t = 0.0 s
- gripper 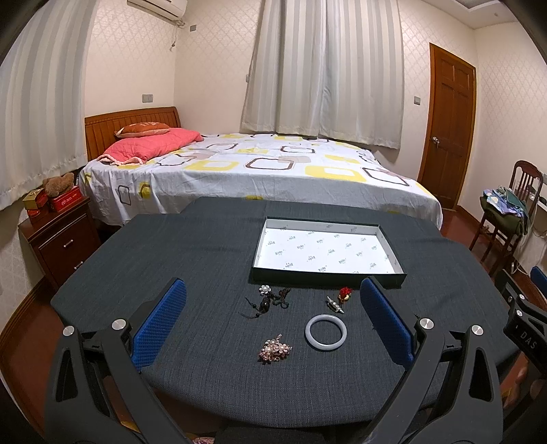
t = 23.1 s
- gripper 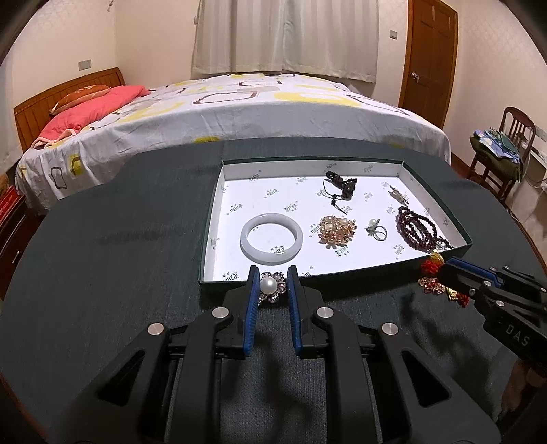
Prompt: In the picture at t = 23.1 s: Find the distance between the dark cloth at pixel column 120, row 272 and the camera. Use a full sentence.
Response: The dark cloth at pixel column 120, row 272 lies at roughly 19.5cm from the camera.

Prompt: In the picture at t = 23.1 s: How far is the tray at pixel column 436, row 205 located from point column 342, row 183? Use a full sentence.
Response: The straight-line distance between the tray at pixel column 436, row 205 and point column 342, row 183 is 16.1cm.

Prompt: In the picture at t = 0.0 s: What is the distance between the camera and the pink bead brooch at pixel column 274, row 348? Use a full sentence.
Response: In camera coordinates, the pink bead brooch at pixel column 274, row 348 has a depth of 26.8cm.

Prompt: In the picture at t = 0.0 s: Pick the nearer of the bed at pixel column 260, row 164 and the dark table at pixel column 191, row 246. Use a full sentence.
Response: Comparing the bed at pixel column 260, row 164 with the dark table at pixel column 191, row 246, the nearer to the camera is the dark table.

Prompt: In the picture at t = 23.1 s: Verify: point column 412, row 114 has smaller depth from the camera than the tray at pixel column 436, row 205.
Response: Nope.

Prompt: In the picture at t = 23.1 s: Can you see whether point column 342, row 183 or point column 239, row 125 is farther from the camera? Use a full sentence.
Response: As for point column 342, row 183 and point column 239, row 125, the farther away is point column 239, row 125.

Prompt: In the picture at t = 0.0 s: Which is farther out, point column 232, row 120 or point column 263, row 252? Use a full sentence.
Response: Between point column 263, row 252 and point column 232, row 120, the one that lies farther from the camera is point column 232, row 120.

